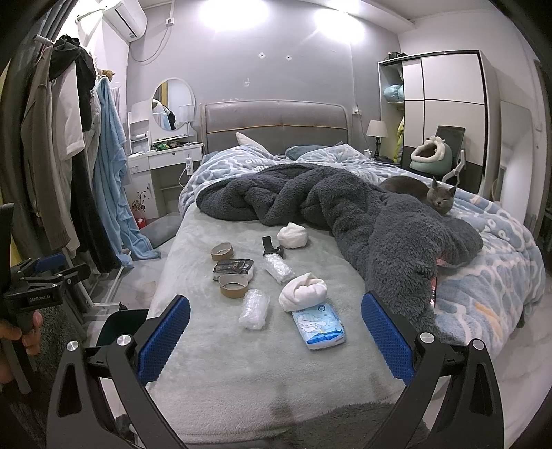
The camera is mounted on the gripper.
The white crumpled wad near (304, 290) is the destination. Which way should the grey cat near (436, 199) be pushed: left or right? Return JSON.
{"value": "left"}

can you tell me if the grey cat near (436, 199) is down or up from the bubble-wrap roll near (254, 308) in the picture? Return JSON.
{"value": "up"}

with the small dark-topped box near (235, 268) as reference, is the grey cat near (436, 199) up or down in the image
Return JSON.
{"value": "up"}

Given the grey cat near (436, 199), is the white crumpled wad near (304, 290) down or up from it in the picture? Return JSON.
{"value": "down"}

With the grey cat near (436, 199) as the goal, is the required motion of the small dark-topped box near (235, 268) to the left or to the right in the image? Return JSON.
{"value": "right"}

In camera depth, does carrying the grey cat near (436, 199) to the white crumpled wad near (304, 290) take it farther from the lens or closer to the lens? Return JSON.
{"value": "closer"}

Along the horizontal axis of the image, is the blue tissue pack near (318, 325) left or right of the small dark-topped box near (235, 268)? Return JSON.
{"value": "right"}

